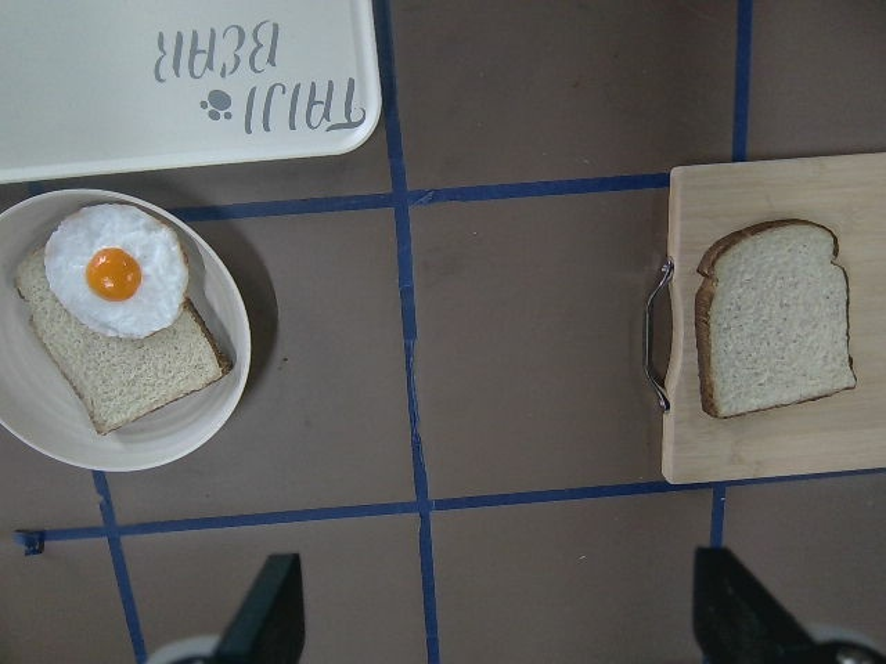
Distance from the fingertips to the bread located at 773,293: 37.0 centimeters.
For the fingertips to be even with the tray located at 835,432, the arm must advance 33.0 centimeters.
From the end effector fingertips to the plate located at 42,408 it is 43.1 centimeters.
